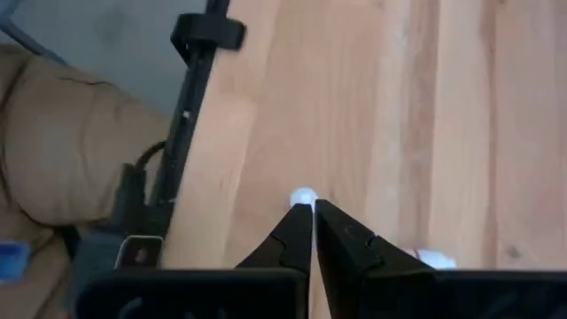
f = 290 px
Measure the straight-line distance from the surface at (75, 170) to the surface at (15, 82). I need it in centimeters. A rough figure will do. 18cm
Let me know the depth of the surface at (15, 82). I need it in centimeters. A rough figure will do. 46cm
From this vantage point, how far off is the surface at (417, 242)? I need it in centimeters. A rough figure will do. 20cm
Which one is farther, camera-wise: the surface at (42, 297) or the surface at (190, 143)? The surface at (42, 297)
